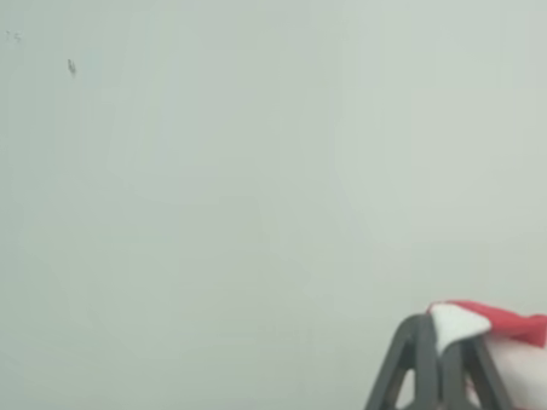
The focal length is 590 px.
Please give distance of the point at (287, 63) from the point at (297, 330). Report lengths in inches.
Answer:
8.2 in
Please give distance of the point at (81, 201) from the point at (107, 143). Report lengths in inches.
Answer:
1.7 in
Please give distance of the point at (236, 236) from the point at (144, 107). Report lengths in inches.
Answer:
4.2 in
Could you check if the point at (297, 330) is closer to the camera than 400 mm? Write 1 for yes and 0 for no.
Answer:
0
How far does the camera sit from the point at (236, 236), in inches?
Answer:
18.4 in
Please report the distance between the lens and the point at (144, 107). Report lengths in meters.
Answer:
0.438 m
